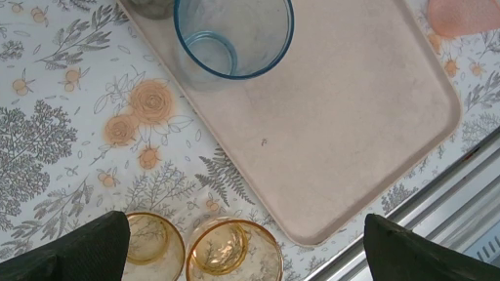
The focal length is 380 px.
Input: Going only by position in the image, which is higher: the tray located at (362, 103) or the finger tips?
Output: The tray located at (362, 103) is higher in the image.
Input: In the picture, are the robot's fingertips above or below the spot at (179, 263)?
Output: In the picture, the robot's fingertips are above the spot at (179, 263).
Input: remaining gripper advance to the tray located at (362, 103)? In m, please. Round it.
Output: 0.26m or so.
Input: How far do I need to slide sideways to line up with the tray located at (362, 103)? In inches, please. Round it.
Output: My estimate is 5in right.
